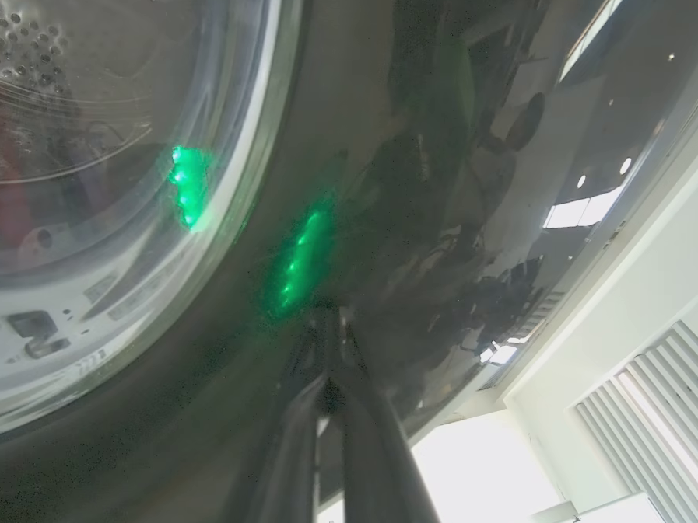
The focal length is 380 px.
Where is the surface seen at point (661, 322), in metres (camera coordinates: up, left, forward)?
(-0.295, -1.510, 1.855)

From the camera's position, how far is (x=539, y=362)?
2495 mm

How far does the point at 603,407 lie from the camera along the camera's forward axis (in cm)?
209.1

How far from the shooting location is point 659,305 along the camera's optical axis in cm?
186.5

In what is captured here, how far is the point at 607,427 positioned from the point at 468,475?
0.831 meters

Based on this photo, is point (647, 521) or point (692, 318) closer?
point (647, 521)

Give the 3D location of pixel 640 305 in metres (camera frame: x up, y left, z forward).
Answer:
(-0.226, -1.470, 1.945)

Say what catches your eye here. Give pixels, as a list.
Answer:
- door [374,179]

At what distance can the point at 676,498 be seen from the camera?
67.57 inches

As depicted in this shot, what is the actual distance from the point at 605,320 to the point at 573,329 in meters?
0.208

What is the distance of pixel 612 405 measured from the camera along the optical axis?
2047 mm

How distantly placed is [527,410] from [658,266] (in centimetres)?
124.0

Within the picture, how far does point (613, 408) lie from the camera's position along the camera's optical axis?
6.687ft

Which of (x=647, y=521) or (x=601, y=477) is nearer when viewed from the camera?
(x=647, y=521)

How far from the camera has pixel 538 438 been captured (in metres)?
2.469

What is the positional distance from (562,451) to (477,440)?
499 mm

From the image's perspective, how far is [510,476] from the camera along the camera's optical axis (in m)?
2.299
